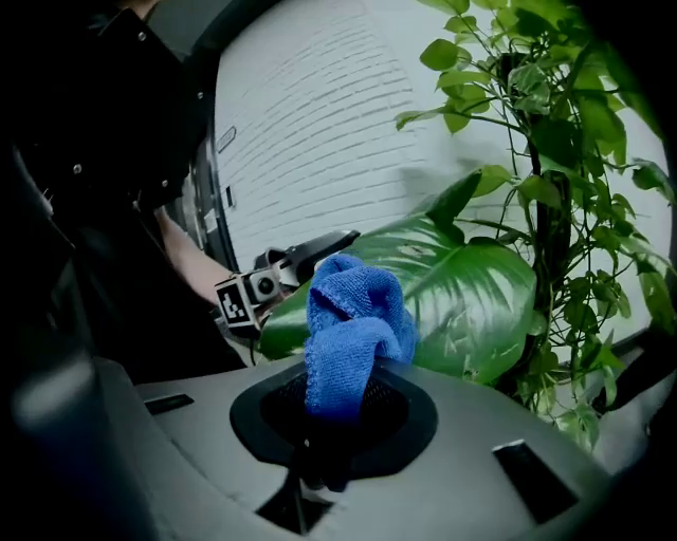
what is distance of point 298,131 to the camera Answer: The camera is 670 mm from point 298,131.
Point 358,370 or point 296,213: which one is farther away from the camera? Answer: The farther one is point 296,213.
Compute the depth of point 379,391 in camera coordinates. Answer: 66 mm, roughly.
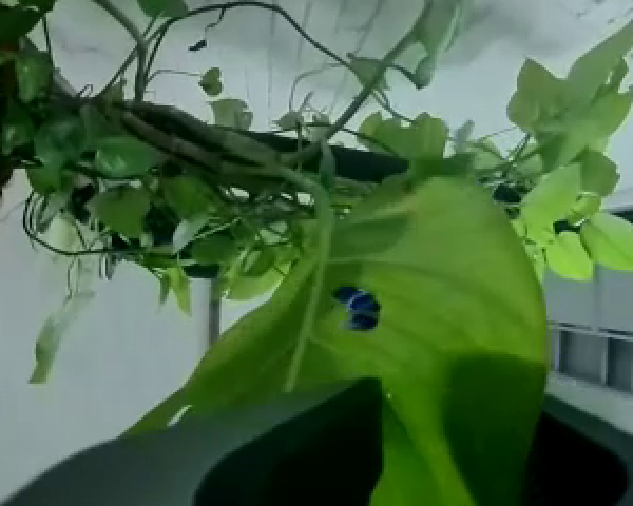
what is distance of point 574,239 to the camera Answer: The camera is 546 mm from point 574,239.
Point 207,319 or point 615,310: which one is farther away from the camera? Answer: The farther one is point 207,319.
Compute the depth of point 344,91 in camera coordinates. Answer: 837 mm, roughly.
